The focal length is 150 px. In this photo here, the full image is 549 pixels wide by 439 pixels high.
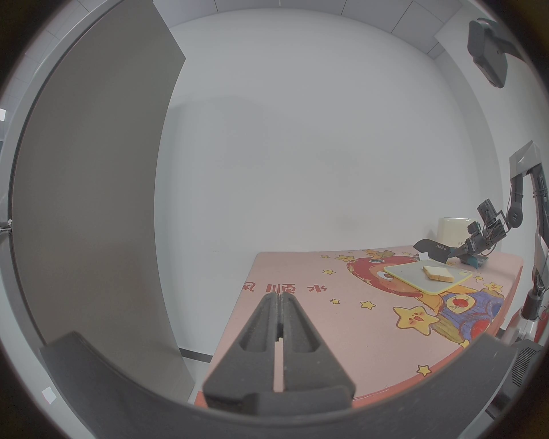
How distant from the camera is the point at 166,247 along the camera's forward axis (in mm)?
643

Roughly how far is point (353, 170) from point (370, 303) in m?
0.594

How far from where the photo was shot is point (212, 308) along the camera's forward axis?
0.648 metres

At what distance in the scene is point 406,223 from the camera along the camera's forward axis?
643mm

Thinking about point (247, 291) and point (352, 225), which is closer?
point (247, 291)

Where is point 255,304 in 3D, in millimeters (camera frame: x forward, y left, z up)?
(254, 35, -161)

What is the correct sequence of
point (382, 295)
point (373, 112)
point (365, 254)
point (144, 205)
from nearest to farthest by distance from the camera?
point (382, 295) → point (144, 205) → point (365, 254) → point (373, 112)

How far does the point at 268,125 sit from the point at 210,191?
40.8 centimetres

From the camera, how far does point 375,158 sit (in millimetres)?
631

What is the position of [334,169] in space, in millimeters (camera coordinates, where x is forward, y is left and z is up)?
(634, -276, 226)

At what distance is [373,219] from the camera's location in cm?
64.2

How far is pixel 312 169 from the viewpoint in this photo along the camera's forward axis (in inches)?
24.95

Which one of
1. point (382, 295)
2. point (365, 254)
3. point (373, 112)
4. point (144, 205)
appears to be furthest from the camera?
point (373, 112)

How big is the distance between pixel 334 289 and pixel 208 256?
55.7cm

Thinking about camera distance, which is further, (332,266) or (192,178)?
(192,178)

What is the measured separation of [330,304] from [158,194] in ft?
2.763

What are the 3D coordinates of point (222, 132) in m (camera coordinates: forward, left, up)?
(0.628, 0.243, 0.412)

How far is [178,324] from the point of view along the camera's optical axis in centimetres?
65.3

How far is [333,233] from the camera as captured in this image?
0.642 m

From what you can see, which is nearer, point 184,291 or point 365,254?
point 365,254

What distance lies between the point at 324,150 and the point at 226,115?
507 mm

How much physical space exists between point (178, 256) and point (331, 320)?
713 mm

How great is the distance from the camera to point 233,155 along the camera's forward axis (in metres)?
0.631
